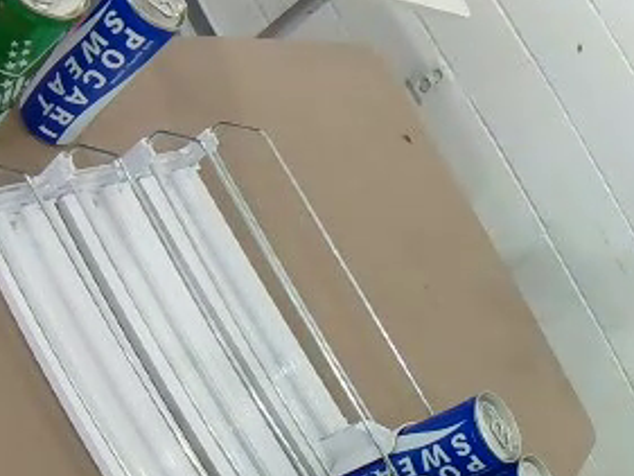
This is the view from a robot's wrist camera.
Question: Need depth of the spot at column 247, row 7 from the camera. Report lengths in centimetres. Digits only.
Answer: 219.3

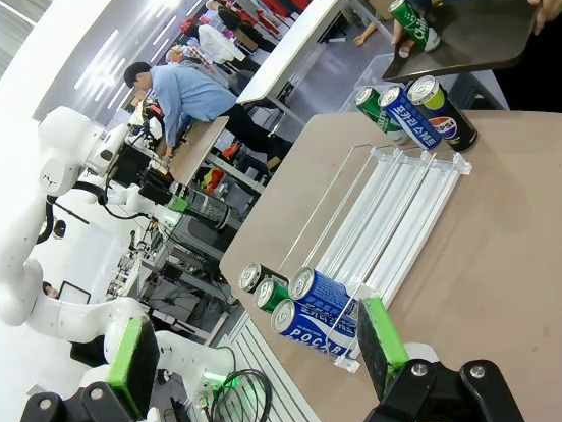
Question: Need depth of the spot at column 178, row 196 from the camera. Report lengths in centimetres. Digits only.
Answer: 72.7

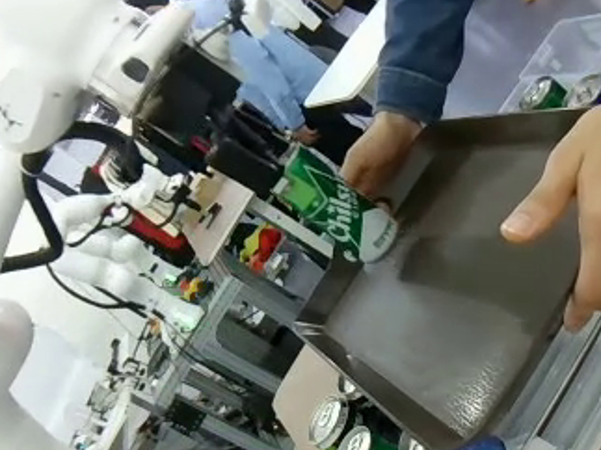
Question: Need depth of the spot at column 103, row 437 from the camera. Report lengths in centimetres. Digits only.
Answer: 254.0

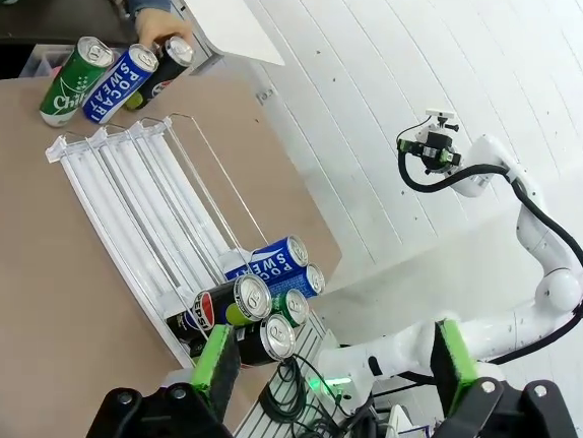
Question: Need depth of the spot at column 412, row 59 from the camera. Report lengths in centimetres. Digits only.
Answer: 164.8

